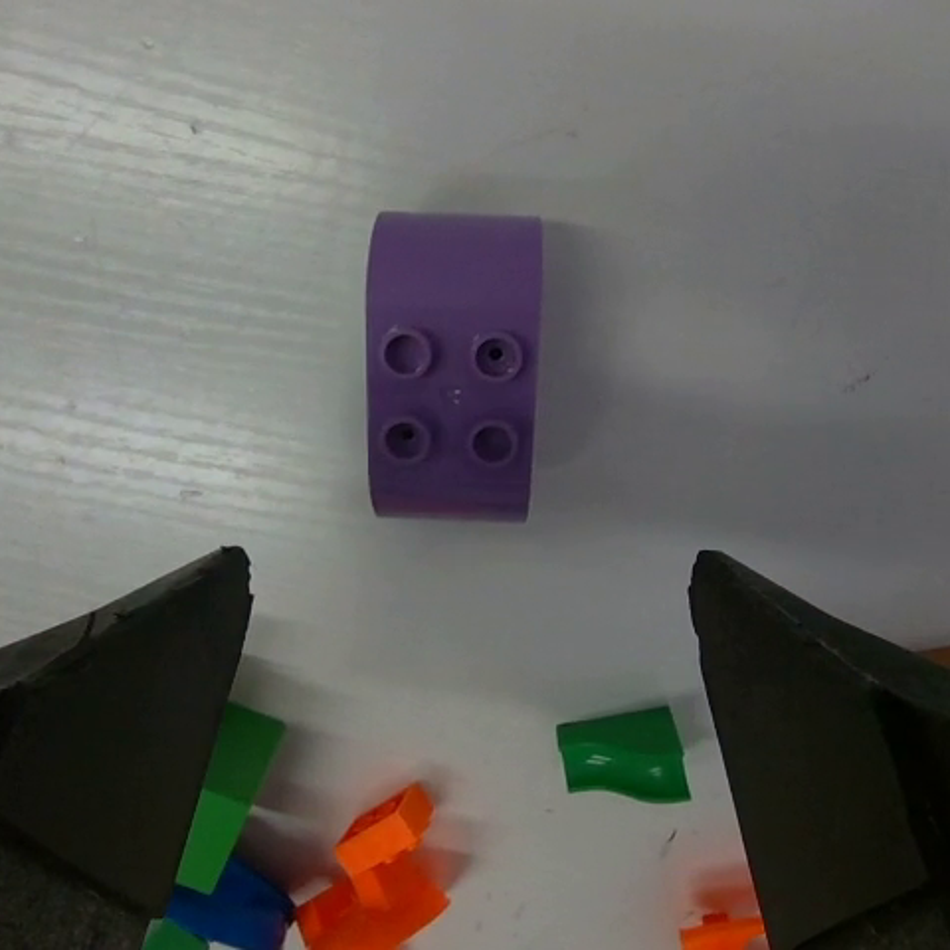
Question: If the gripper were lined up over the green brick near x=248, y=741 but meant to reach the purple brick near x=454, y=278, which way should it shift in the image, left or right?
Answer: right

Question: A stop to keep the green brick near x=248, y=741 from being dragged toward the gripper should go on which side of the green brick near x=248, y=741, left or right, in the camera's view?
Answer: right

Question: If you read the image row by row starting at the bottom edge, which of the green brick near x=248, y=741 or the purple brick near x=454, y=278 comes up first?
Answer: the green brick

